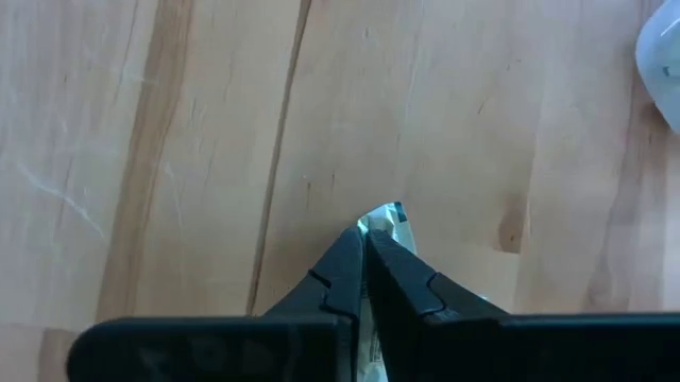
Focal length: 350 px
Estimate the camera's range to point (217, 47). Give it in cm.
10.5
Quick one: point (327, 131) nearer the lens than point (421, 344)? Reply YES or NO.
NO
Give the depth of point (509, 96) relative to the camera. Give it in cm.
11.5
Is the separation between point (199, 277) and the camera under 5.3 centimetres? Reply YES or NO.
NO
